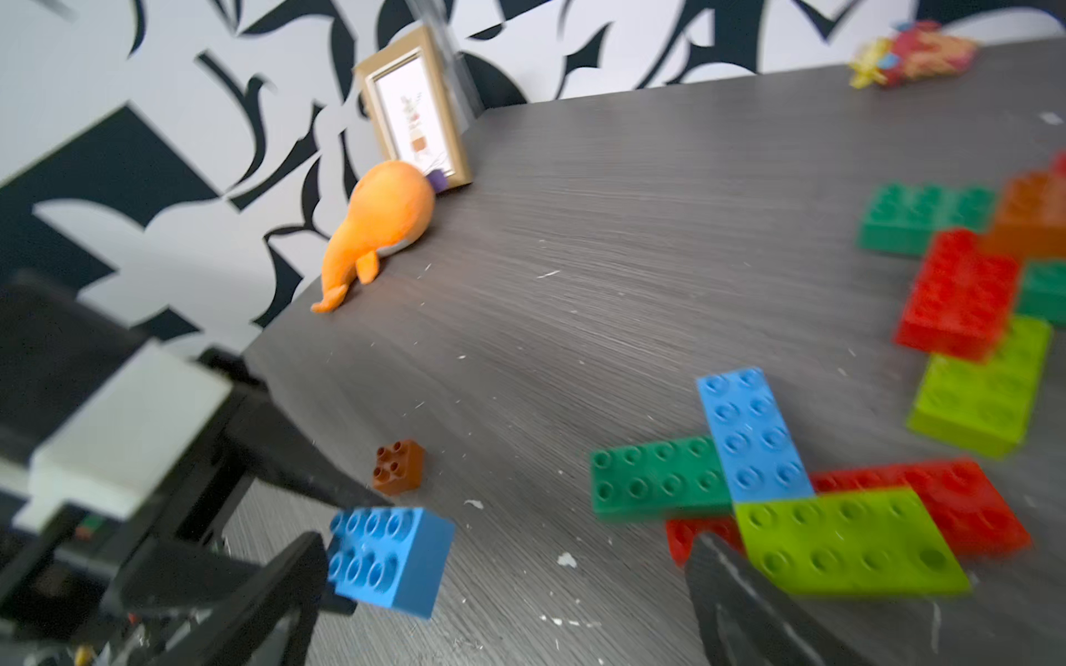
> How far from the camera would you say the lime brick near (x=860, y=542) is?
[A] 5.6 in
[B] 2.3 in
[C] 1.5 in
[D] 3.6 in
A
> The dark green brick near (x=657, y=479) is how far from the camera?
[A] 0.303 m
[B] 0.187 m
B
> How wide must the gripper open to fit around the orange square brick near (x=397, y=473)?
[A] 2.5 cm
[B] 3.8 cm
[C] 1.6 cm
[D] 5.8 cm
B
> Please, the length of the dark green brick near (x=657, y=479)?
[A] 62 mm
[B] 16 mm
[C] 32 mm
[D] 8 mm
A
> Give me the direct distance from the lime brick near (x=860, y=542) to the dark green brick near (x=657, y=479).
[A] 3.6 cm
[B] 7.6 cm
B
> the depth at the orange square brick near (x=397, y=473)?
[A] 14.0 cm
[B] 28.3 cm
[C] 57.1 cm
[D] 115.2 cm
B
